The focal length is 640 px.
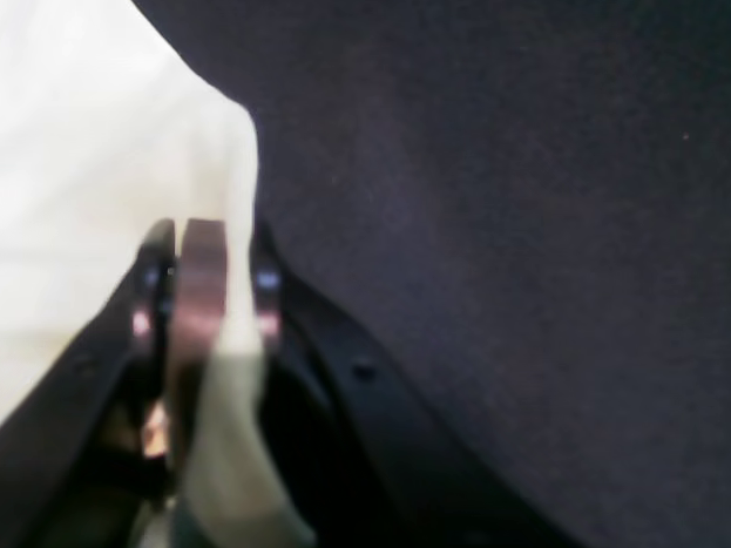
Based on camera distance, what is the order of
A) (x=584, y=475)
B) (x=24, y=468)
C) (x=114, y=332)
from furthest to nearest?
(x=584, y=475)
(x=114, y=332)
(x=24, y=468)

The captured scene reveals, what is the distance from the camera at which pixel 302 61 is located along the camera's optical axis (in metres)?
0.191

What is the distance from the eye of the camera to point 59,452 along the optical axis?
0.209ft

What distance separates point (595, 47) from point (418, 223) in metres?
0.068

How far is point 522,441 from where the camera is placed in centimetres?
17.9

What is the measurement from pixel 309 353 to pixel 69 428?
0.035 metres

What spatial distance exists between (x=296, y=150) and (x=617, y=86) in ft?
0.289

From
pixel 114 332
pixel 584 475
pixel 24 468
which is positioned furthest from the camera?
pixel 584 475

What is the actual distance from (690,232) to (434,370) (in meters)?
0.075

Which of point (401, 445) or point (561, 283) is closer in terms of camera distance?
point (401, 445)

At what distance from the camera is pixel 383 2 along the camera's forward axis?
19.6cm

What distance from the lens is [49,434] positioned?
67 millimetres

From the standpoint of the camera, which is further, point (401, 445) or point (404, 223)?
point (404, 223)

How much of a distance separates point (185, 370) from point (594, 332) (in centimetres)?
12.6

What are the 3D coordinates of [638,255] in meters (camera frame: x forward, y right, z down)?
(0.190, 0.069, -0.004)

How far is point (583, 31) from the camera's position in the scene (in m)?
0.199

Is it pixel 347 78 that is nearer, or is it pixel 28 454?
pixel 28 454

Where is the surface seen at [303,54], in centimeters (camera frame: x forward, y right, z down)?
(19.1, -1.9, -6.3)

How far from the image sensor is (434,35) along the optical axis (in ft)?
0.642

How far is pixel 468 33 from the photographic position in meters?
0.196

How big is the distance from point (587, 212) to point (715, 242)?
32mm

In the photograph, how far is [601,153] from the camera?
7.62 inches

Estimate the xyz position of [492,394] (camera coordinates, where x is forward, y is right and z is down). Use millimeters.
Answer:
(180, 32, 32)
